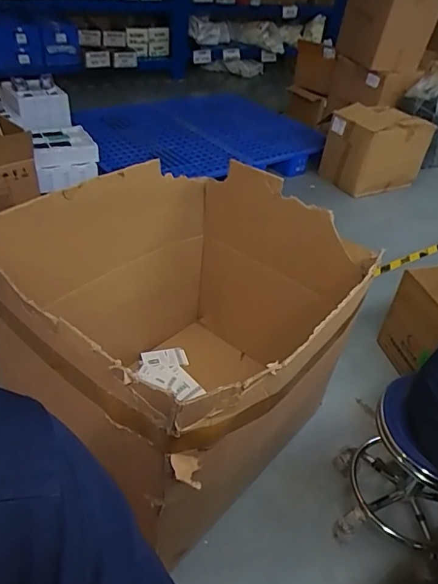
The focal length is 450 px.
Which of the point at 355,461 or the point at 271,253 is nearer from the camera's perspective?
the point at 355,461

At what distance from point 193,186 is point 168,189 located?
85 millimetres

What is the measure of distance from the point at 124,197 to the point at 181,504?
0.744 meters

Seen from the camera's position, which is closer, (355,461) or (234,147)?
(355,461)

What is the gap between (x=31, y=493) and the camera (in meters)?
0.174

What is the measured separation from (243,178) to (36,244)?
1.853ft

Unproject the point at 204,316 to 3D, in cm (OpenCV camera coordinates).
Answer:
(-5.4, 9.1, 165.0)

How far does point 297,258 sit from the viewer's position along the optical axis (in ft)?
4.436

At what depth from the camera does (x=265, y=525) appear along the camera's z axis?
1.142m

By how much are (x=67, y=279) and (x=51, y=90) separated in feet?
4.852

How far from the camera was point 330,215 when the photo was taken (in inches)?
45.65

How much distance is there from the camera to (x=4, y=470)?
0.572ft

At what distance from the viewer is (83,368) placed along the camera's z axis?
2.304 feet

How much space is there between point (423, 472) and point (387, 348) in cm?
74.4

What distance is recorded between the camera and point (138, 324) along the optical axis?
4.761 feet

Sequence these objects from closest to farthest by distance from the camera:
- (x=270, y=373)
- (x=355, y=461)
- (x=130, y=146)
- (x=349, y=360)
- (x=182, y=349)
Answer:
1. (x=270, y=373)
2. (x=355, y=461)
3. (x=182, y=349)
4. (x=349, y=360)
5. (x=130, y=146)

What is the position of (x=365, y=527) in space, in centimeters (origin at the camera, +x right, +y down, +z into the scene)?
(37.3, 59.7, 111.7)

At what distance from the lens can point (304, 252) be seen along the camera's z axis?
1322mm

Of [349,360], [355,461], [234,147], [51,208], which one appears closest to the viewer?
[51,208]

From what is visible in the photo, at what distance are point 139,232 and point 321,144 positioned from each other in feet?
5.889

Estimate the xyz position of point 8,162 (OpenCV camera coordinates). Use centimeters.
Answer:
(-74.0, -45.3, 162.9)

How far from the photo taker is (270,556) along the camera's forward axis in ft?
3.558
